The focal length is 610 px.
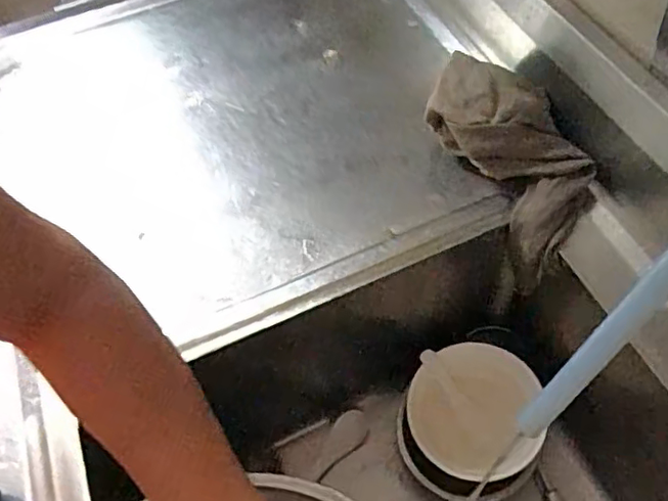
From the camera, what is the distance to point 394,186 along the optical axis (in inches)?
25.59

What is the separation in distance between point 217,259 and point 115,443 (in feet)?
0.825

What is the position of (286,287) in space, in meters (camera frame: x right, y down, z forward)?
(-0.044, 0.035, 0.590)

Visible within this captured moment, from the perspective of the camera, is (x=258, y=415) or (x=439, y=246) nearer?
(x=439, y=246)

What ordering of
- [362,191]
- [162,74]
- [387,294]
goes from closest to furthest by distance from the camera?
1. [362,191]
2. [387,294]
3. [162,74]

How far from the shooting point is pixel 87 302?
370 millimetres

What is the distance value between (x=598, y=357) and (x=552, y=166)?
25.3 cm

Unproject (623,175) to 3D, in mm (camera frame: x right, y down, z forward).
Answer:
(285, -74, 580)

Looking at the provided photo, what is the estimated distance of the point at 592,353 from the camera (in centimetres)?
39.9

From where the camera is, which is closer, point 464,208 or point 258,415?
point 464,208

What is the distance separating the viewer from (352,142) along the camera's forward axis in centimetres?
69.0

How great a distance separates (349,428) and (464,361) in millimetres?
166

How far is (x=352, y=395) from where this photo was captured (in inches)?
30.29

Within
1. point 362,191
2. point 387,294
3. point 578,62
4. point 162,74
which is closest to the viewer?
point 578,62

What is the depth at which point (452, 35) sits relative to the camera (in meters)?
0.768

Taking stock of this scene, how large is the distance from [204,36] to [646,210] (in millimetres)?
601

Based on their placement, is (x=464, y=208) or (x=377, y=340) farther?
(x=377, y=340)

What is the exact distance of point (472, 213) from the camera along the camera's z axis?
24.14 inches

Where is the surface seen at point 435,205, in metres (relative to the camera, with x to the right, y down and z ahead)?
(0.105, -0.047, 0.625)

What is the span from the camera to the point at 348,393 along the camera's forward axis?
2.528 ft

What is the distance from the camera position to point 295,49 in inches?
29.91

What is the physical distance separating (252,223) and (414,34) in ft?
1.249

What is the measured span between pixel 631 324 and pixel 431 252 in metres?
0.236
